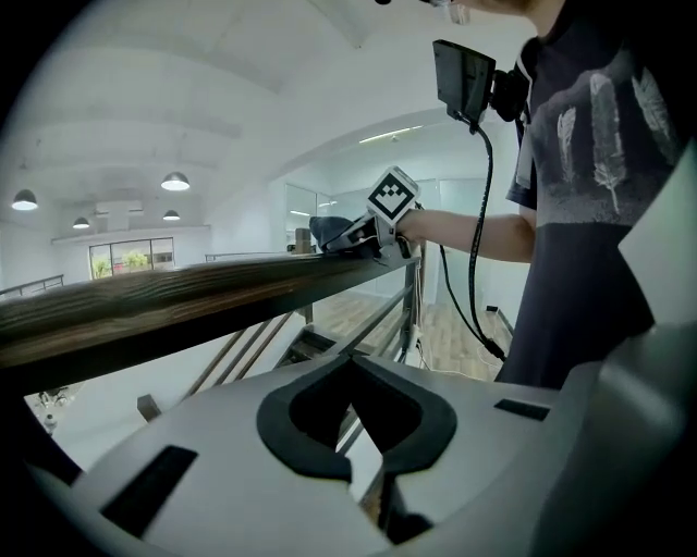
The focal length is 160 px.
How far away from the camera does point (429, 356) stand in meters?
1.491

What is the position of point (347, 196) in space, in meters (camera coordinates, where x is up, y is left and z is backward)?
(1.845, 0.063, -3.478)

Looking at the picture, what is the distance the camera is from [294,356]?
1860 mm

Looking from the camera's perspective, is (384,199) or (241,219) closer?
(384,199)

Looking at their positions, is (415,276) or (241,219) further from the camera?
(241,219)

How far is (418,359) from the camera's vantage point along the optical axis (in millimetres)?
1158

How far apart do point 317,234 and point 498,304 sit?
11.186ft

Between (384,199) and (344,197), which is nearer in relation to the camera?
(384,199)

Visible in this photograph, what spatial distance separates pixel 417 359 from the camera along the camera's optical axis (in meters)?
1.156

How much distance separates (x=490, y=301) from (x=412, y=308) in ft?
8.006

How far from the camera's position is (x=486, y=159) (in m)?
1.971

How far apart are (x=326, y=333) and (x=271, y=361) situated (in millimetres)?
727

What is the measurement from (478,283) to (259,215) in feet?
13.424

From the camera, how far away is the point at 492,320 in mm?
2114

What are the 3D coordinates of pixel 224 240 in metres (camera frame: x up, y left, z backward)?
(1.028, 3.476, -3.847)

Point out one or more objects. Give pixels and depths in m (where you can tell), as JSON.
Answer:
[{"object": "cloth", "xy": [331, 232], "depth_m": 0.303}, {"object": "handrail", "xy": [163, 305]}]

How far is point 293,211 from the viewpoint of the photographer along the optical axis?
301.4 centimetres

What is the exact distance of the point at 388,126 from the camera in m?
1.173
